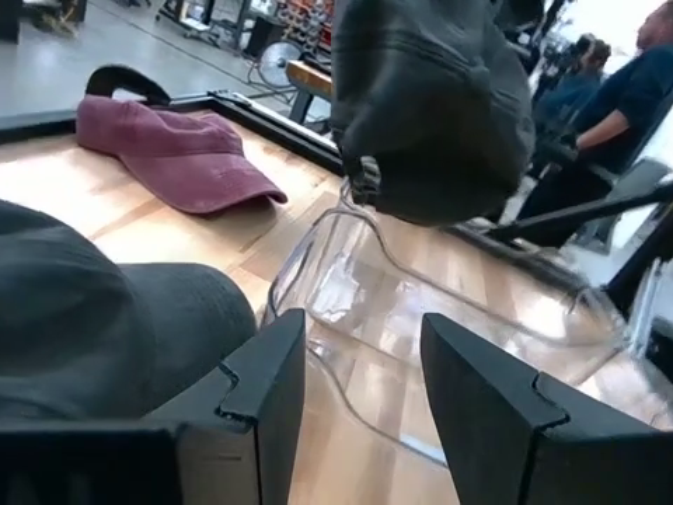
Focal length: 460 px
**Along the tool's pointing axis, how far past the tip is the maroon hat located at (180, 152)? (in mm) No need to be exact. Answer in JSON.**
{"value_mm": 386}

**Could you work out how far sideways the hand needs to shift to line up with the maroon hat located at (180, 152)? (in mm) No need to be exact. Answer in JSON. Positive means left.**
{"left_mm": 173}

**does the gripper need to shift right to line up with the dark grey cloth cap located at (37, 331)
Answer in JSON.**
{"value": false}

**Going 140 mm along the direction the fingers point: short of the dark grey cloth cap located at (37, 331) still? Answer in JSON.**
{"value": false}

